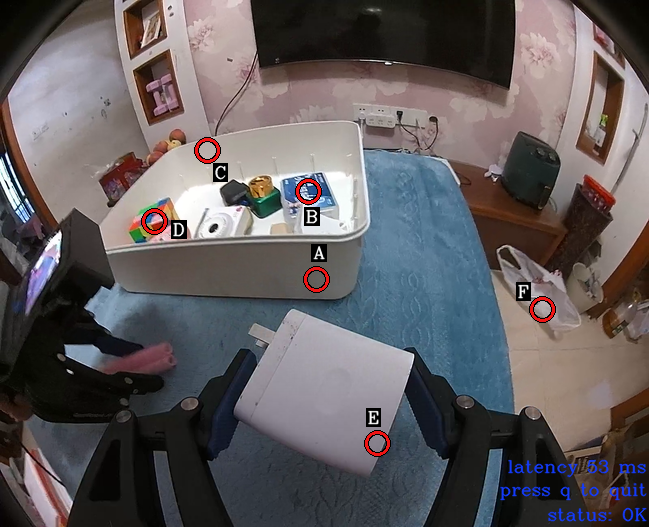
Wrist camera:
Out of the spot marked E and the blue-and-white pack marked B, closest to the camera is the spot marked E.
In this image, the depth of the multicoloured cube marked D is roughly 234mm.
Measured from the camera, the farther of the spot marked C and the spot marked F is the spot marked F.
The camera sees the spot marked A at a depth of 193mm.
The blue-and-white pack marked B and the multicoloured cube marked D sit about 187mm from each other.
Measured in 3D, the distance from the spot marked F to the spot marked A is 1189mm.
